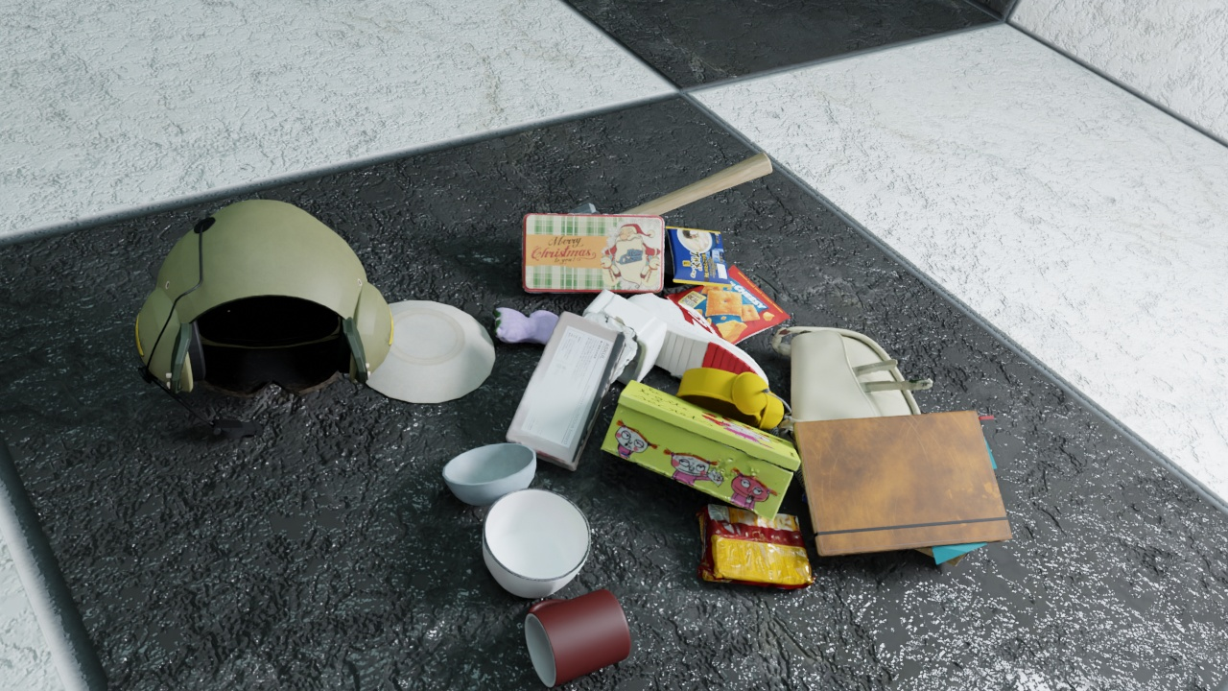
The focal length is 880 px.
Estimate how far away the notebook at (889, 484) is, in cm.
104.8
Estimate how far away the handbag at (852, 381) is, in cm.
117.7
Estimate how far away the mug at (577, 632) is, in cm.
89.1
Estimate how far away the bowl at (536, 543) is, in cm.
94.3
